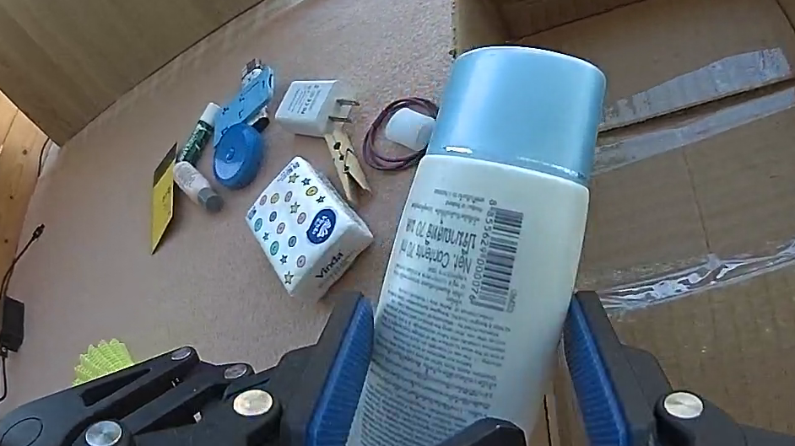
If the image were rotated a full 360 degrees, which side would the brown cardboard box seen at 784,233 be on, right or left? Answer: right
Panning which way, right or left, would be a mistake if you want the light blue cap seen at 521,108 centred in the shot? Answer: left
